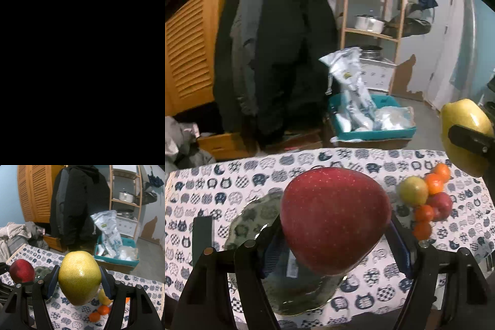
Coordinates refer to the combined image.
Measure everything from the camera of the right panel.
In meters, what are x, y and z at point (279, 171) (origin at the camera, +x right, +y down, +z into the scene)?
(-0.130, 0.017, 0.383)

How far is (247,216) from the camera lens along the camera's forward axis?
31.9cm

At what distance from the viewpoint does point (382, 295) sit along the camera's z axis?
0.669 feet

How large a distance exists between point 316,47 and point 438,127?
1465 millimetres

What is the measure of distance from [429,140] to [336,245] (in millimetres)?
1411

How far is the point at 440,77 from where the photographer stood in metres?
1.276

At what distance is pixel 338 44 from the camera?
21.77 inches

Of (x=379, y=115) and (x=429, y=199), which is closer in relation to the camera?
(x=429, y=199)

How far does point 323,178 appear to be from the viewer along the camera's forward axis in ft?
0.269

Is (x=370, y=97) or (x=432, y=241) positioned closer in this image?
(x=432, y=241)

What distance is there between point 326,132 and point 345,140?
0.179 m

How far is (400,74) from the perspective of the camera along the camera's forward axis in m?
1.393

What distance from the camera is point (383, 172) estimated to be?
410 mm

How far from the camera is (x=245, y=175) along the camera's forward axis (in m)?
0.370

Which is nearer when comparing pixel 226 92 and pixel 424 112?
pixel 226 92

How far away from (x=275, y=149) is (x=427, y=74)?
1.849 m

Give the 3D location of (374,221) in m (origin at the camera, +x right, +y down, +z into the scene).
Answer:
(0.022, 0.028, 0.072)

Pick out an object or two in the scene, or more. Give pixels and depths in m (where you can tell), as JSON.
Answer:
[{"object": "small yellow-green pear", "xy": [412, 190], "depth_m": 0.326}, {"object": "cat-print tablecloth", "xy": [209, 182], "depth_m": 0.347}, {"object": "big red apple", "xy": [334, 218], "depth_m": 0.066}, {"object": "red fruit", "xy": [442, 205], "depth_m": 0.295}, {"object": "flat dark rectangle", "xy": [202, 235]}, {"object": "grey-green patterned plate", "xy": [247, 220], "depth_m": 0.313}]
